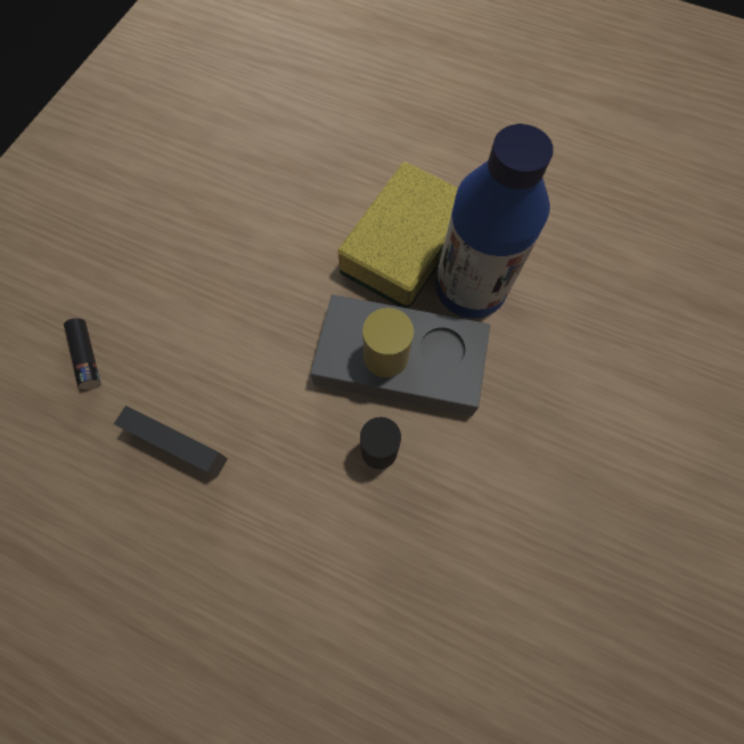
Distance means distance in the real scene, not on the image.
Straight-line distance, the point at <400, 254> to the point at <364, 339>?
9 cm.
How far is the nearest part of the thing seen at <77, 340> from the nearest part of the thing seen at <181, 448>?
4 cm.
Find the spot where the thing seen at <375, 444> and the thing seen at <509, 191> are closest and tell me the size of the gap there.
10 cm.
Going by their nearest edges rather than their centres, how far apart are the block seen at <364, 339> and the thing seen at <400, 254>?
1 cm.
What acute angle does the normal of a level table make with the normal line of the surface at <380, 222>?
0°.
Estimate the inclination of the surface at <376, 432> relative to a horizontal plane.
0°.
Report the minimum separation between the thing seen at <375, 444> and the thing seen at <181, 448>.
9 cm.
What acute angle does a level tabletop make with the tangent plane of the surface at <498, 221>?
63°.
